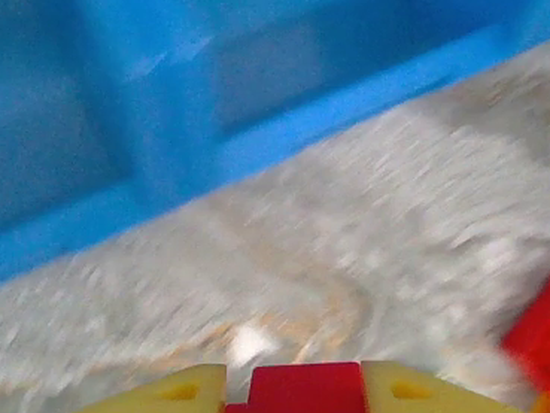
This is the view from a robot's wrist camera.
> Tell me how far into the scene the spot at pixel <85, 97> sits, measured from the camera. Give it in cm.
Depth: 23.1 cm.
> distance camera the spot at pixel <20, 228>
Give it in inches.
Depth: 7.0 in.
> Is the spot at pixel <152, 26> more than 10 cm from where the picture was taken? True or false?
true
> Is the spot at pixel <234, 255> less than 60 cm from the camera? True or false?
true
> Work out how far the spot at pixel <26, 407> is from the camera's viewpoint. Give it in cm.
About 23.0 cm from the camera.
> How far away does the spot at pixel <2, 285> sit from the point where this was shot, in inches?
Close to 9.0 in.
